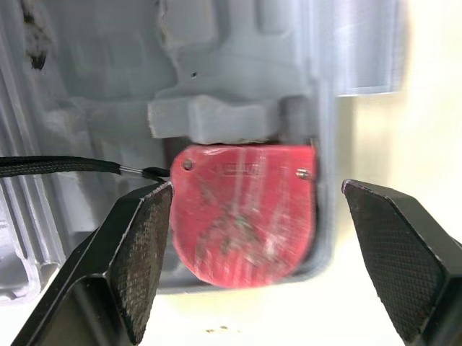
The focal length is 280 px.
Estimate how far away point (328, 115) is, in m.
0.111
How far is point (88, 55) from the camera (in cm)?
10.7
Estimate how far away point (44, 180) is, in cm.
11.5
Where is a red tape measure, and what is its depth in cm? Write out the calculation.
Position in the image: (242, 216)
Edge pixels: (243, 145), (243, 287)
Span in pixels = 287 - 145 = 142 px
Physical span: about 5.7 cm
Distance = focal length * physical span / span in pixels = 280 * 5.7 / 142 = 11.2 cm
